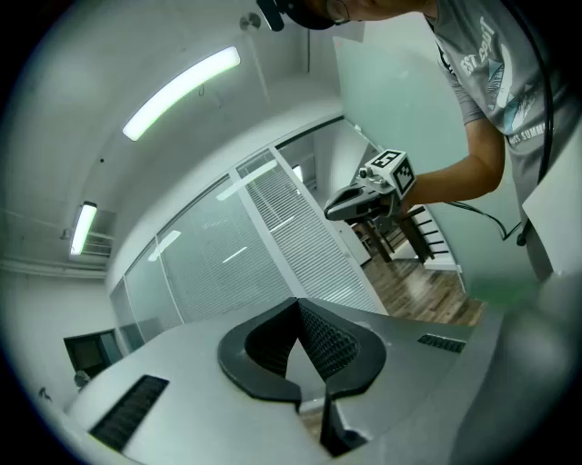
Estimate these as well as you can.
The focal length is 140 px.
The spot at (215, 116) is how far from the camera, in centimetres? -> roughly 135.1 cm
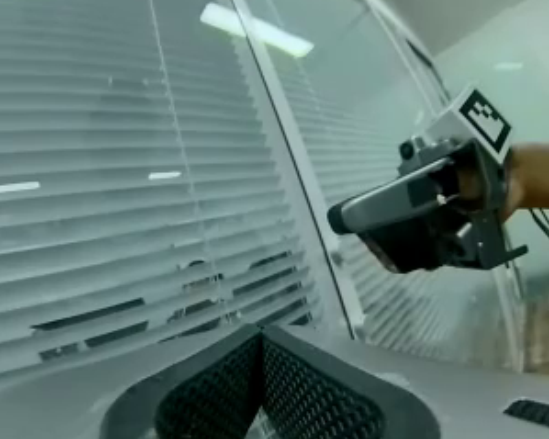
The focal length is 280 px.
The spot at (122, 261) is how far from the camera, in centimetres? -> roughly 30.2 cm
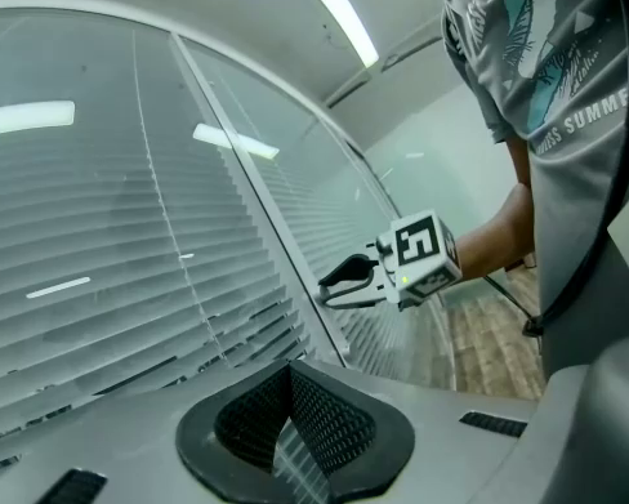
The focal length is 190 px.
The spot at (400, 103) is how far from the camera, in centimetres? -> roughly 218.1 cm
